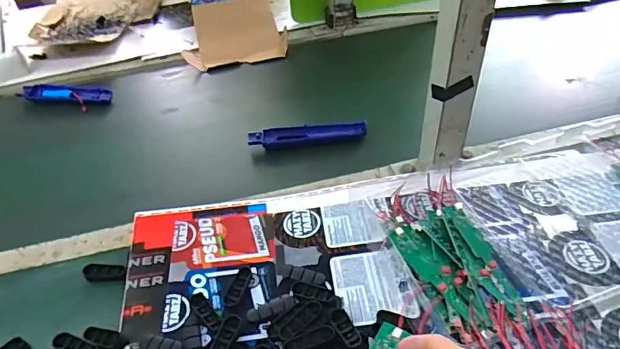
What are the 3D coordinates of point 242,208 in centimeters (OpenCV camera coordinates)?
(-8.4, 4.3, 55.3)

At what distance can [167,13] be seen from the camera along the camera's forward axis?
103.6cm

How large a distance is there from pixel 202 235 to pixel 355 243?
0.584 feet

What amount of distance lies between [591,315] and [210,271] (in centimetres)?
38.0

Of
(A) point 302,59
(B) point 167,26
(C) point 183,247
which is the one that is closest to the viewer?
(C) point 183,247

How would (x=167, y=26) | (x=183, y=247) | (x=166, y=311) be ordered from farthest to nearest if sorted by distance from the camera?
(x=167, y=26) → (x=183, y=247) → (x=166, y=311)

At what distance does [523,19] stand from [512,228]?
0.687 meters

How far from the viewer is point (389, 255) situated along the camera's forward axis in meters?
0.484

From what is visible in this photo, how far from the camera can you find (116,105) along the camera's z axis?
78.1 cm

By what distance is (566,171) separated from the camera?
1.854 ft

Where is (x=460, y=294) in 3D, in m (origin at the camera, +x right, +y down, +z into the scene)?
(0.145, 0.116, 0.432)

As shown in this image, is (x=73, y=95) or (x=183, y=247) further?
(x=73, y=95)

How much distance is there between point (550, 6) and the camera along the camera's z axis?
0.996 meters

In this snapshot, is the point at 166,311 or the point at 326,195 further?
the point at 326,195

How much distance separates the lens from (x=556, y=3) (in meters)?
0.976

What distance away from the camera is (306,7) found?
933mm

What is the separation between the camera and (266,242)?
1.693 ft

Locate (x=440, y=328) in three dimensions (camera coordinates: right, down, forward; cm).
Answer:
(12.1, 14.4, 41.5)

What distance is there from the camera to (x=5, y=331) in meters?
0.462

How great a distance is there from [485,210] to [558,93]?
0.343 metres

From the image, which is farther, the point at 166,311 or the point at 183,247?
the point at 183,247

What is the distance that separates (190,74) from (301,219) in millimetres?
444

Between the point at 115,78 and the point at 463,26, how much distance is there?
657 millimetres
